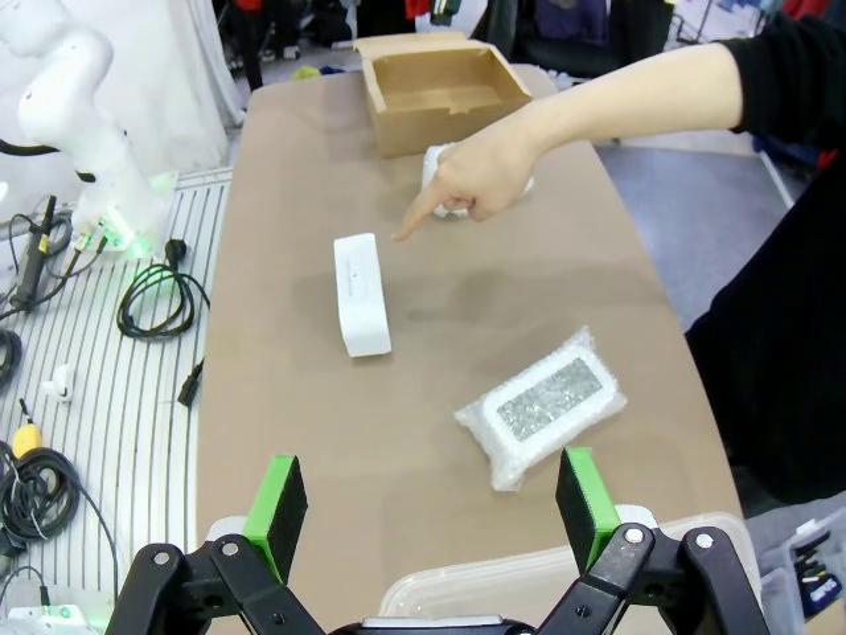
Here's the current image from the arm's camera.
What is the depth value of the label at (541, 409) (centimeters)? The depth is 45.1 cm.
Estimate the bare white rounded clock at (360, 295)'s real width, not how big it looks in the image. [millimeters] roughly 49 mm
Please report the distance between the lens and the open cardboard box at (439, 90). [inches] 32.3 in from the camera.
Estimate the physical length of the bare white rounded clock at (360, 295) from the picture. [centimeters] About 14.0 cm.
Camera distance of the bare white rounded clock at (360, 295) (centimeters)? It's 50.0 cm away.
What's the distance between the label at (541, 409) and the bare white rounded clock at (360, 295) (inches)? 8.5 in or so.
